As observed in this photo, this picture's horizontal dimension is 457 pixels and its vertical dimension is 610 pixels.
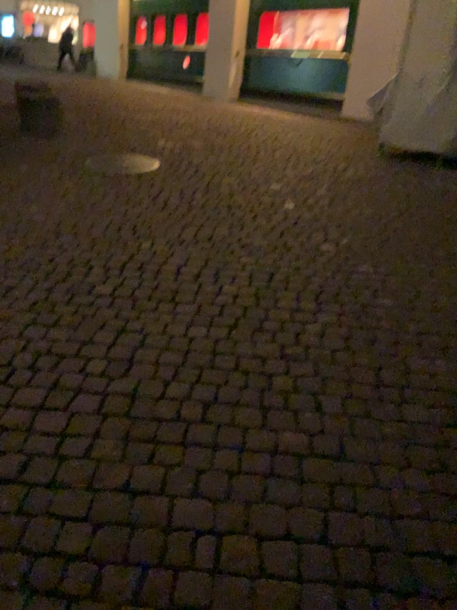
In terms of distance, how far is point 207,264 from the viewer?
3.02 m

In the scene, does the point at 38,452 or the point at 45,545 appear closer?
the point at 45,545

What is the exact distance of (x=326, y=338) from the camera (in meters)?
2.34

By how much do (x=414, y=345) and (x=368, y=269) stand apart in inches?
33.5

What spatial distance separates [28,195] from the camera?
392 centimetres

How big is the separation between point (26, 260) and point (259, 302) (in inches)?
57.6

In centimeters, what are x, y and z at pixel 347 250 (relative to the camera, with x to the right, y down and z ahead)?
(79, -32, 336)

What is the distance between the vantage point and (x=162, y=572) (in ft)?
4.17

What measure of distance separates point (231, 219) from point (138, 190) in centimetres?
102

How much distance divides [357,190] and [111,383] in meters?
3.06

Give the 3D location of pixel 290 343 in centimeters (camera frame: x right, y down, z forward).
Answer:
(28, 20, 229)

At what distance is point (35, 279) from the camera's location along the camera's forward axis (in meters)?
2.81

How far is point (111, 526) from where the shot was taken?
142cm

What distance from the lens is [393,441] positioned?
5.85 feet

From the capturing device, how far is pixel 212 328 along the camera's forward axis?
2.38 m

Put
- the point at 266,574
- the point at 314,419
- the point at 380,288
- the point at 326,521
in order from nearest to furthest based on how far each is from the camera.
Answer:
1. the point at 266,574
2. the point at 326,521
3. the point at 314,419
4. the point at 380,288

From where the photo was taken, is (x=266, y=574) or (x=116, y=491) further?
(x=116, y=491)

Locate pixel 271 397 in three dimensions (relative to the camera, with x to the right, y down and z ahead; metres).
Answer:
(0.17, 0.38, 1.95)

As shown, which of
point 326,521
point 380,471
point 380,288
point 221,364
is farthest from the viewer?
point 380,288

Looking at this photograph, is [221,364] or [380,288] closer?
[221,364]

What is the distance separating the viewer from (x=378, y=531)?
55.0 inches

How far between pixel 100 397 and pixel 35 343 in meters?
0.48

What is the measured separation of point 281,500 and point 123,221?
8.45ft
